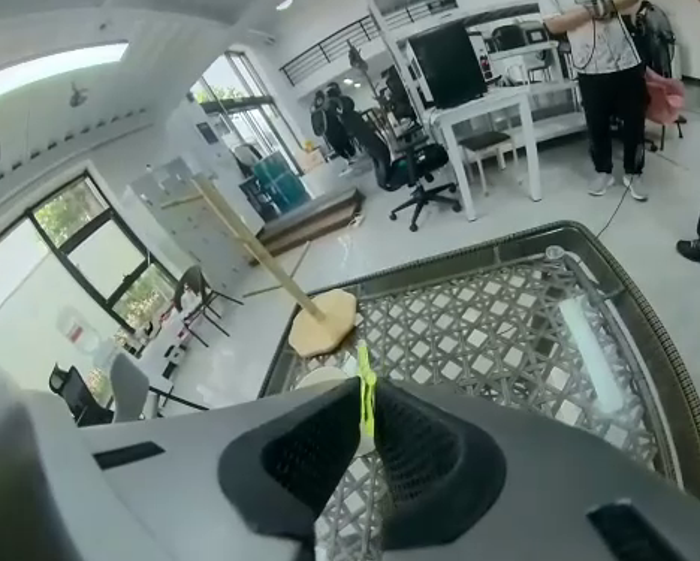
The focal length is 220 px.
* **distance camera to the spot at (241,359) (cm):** 167.1
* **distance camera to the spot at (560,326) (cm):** 21.2
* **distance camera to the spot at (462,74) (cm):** 89.6
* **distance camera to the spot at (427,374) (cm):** 27.5
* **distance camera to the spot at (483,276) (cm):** 32.7
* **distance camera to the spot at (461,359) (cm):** 26.3
